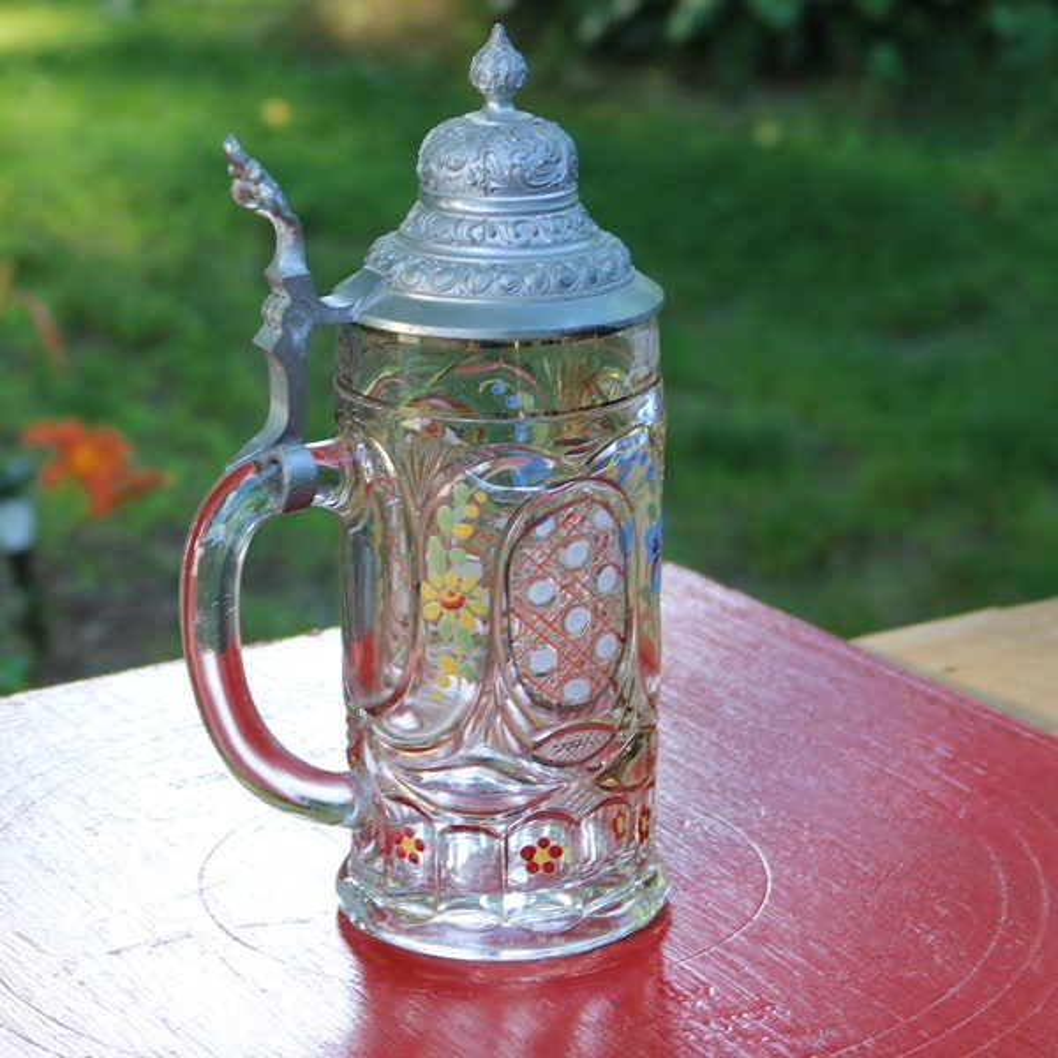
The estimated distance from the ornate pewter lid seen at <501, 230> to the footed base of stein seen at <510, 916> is 194 millimetres.
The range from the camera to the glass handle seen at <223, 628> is 884 millimetres.
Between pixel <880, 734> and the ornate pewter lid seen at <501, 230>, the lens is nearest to the ornate pewter lid seen at <501, 230>.
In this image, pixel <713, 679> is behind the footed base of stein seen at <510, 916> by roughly 196 millimetres.
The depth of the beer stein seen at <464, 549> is 883 millimetres.
